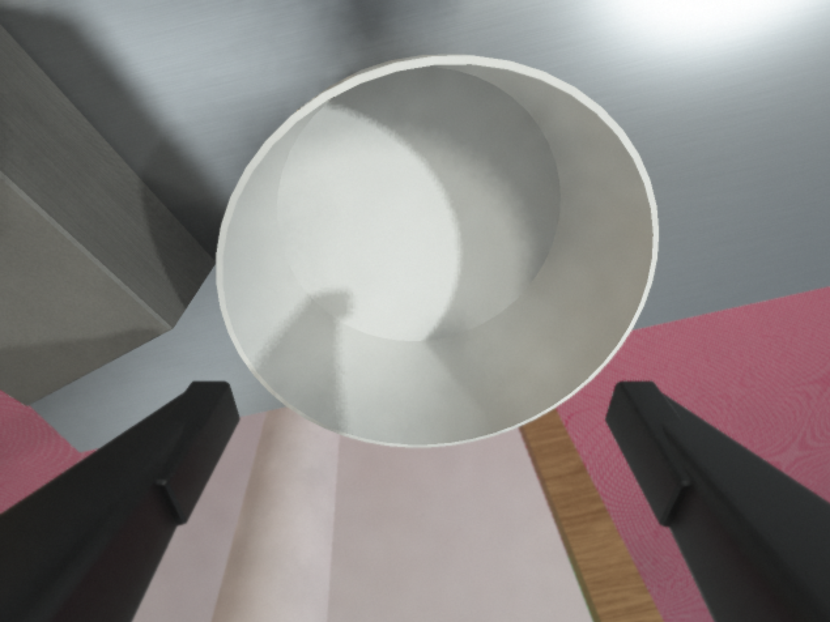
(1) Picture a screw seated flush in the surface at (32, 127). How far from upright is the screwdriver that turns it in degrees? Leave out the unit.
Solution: 90
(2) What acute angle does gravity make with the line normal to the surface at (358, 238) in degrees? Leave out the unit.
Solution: 0
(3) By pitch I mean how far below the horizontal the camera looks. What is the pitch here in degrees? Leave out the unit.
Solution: 56
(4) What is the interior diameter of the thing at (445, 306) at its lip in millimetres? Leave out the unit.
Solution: 108
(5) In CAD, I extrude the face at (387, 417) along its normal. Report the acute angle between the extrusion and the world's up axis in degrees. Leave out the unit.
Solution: 88
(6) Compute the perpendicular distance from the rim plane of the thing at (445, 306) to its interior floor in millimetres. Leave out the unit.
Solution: 52
